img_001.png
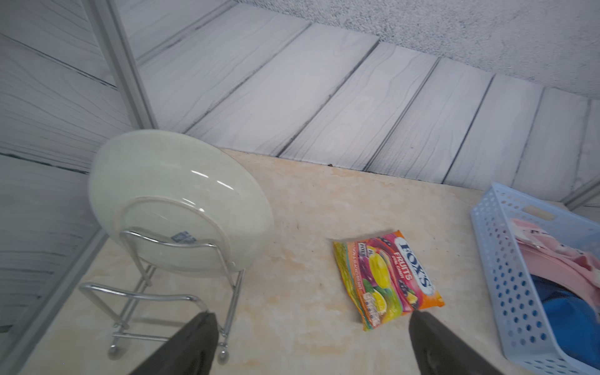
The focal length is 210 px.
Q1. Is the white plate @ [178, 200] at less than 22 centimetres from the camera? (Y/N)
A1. Y.

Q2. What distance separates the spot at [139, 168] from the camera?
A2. 15.7 centimetres.

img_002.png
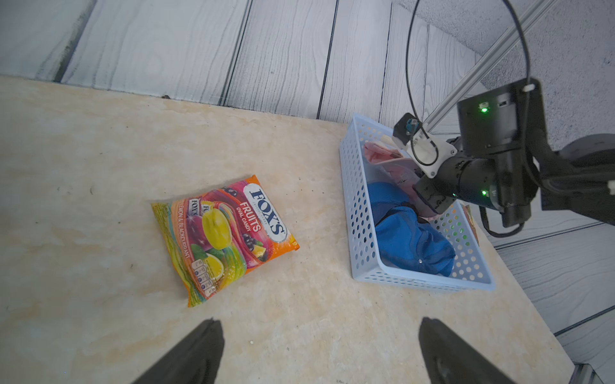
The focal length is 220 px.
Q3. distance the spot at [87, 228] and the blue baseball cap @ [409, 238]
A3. 42.9 centimetres.

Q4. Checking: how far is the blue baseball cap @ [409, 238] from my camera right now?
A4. 36.3 centimetres.

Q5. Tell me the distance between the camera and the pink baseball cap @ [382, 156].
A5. 42.6 centimetres.

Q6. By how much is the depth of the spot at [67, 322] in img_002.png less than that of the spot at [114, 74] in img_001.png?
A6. 12.2 centimetres.

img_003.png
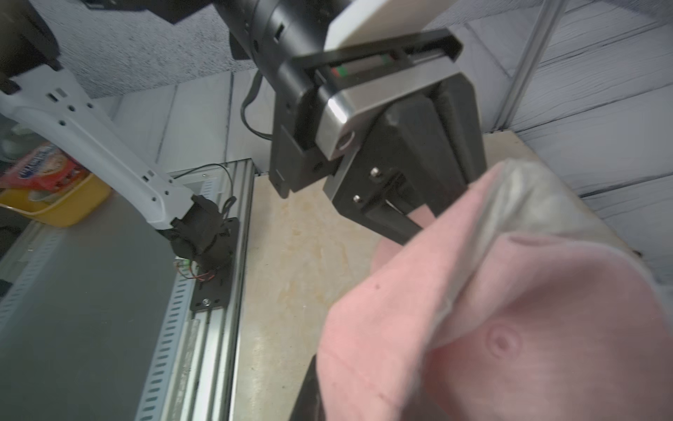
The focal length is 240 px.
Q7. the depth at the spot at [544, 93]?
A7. 53.2 centimetres.

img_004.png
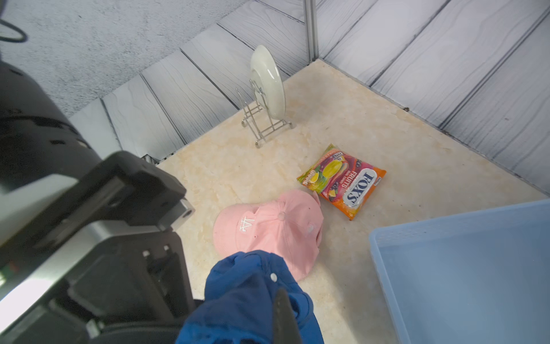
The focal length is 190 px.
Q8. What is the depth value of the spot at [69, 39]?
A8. 43.7 centimetres.

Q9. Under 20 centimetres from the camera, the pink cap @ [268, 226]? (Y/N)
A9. N.

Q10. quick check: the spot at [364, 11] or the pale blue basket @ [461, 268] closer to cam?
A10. The pale blue basket @ [461, 268].

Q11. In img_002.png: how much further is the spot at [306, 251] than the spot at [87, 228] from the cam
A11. 10.2 centimetres.

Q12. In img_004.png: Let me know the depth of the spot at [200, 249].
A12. 47.7 centimetres.

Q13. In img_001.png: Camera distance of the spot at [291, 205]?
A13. 40.2 centimetres.

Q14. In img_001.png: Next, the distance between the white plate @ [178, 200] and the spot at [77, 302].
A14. 22.0 centimetres.

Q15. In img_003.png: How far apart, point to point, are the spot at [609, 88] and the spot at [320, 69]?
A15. 63.4 centimetres.

